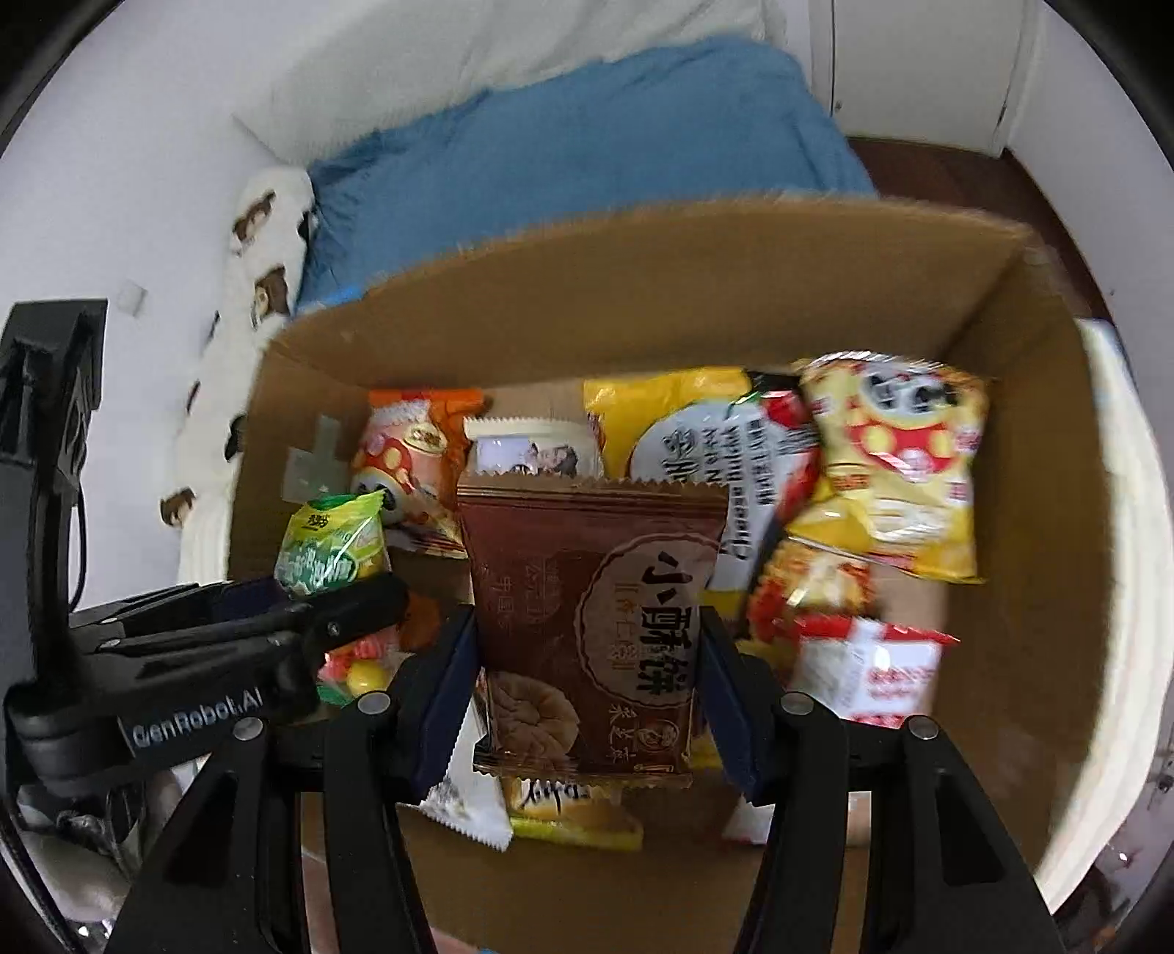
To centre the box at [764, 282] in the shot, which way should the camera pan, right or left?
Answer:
Right.
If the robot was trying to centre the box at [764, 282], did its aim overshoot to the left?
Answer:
Yes.
